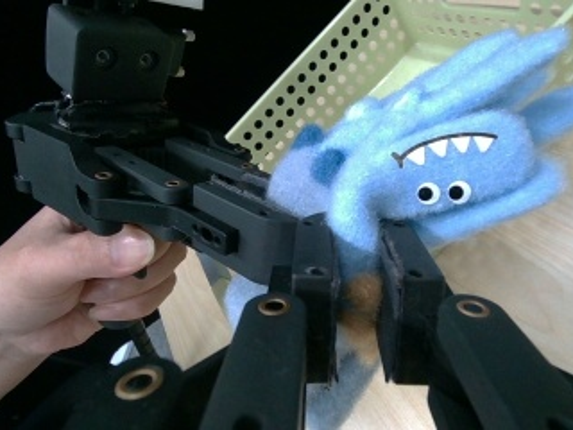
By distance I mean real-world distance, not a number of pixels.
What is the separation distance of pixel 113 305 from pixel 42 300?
0.033m

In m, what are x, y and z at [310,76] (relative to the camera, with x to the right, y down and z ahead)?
(0.023, -0.132, 0.370)

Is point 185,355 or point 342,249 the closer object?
point 342,249

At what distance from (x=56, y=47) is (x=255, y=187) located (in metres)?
0.103

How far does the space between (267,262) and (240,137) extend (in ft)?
0.898

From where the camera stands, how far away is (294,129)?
0.390m

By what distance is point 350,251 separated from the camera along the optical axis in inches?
3.50

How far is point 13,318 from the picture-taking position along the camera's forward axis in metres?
0.187

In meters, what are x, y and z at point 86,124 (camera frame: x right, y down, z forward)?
(-0.084, -0.038, 0.168)

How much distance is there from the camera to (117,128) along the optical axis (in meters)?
0.172

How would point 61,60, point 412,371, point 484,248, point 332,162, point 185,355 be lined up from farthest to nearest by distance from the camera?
1. point 185,355
2. point 484,248
3. point 61,60
4. point 332,162
5. point 412,371

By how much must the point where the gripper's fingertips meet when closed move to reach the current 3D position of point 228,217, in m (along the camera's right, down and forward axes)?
(-0.034, -0.006, 0.014)

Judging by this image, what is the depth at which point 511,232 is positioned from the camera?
24.0 centimetres

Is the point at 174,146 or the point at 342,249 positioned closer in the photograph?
the point at 342,249

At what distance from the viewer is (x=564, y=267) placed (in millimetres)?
210

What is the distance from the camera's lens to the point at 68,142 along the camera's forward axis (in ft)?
0.485

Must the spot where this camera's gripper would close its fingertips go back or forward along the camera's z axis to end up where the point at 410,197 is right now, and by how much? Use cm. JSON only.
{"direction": "back", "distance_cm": 2.3}

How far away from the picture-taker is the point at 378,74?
396mm

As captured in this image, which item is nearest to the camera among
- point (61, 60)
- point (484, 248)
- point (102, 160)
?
point (102, 160)

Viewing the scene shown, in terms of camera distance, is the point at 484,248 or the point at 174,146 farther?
the point at 484,248

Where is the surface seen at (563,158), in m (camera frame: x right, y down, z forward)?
(0.181, -0.037, 0.242)

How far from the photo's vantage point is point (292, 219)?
10.8cm

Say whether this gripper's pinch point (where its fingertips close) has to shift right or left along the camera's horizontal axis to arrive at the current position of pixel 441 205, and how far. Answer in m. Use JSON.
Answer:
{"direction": "right", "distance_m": 0.020}

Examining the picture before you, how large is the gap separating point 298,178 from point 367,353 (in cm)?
5.3

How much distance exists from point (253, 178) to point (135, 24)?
8.8cm

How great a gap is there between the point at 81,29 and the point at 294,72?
23.2 centimetres

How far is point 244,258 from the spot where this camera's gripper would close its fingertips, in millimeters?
33
